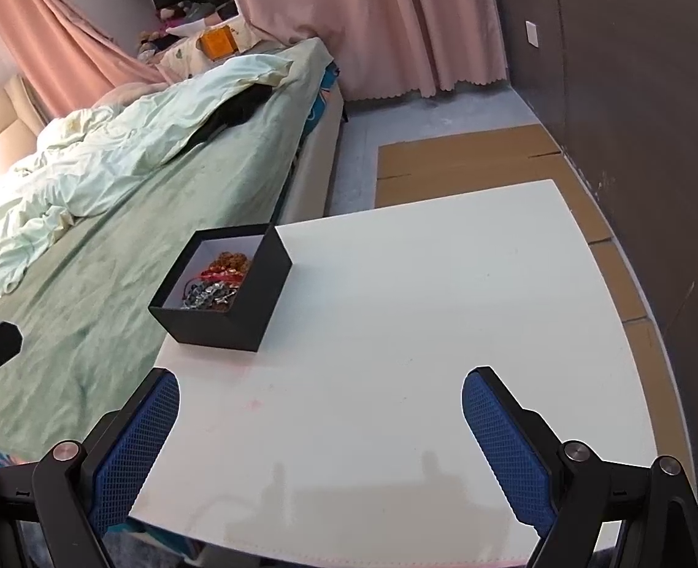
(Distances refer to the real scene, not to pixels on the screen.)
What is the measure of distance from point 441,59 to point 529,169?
27.62 inches

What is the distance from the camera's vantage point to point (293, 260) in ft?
1.35

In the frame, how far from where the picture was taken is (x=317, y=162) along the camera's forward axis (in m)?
1.05

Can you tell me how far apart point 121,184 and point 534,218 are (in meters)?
0.81

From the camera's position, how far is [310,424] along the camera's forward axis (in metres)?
0.27

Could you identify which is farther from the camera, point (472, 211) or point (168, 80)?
point (168, 80)

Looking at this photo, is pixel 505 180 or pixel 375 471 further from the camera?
pixel 505 180

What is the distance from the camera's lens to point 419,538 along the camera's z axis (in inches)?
7.67

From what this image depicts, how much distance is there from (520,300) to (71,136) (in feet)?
5.42

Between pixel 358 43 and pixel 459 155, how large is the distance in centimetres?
69.7

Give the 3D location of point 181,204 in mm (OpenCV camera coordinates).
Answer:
(-292, -139, 608)

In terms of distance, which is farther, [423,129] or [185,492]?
[423,129]

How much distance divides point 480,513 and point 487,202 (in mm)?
303

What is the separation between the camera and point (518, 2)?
101.1 cm

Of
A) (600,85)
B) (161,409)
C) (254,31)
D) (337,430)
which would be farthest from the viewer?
(254,31)

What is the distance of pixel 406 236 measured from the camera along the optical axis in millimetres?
384

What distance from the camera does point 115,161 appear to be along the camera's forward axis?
0.78m

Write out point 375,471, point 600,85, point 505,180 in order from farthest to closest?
point 505,180 → point 600,85 → point 375,471

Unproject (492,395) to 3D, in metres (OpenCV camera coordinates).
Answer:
(0.039, 0.030, 0.096)

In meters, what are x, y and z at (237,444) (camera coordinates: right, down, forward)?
(-0.087, 0.129, 0.275)

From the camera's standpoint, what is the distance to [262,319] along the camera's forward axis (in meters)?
0.34

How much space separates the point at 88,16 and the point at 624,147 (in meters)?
2.46

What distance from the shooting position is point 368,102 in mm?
1782
